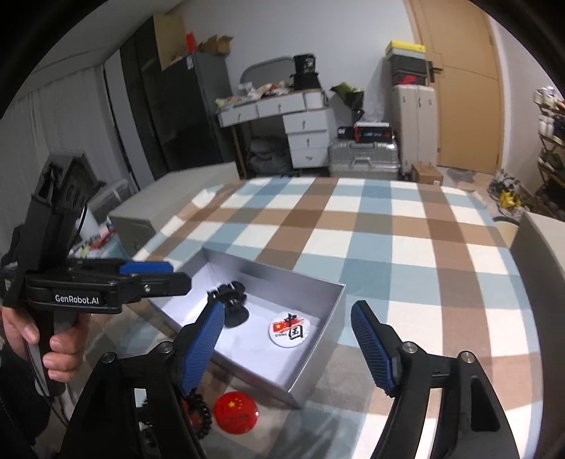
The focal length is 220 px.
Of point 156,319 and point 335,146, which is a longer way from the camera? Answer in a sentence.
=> It's point 335,146.
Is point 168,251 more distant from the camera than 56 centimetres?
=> No
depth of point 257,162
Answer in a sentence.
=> Point 257,162 sits about 189.6 centimetres away.
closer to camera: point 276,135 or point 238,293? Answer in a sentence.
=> Point 238,293 is closest.
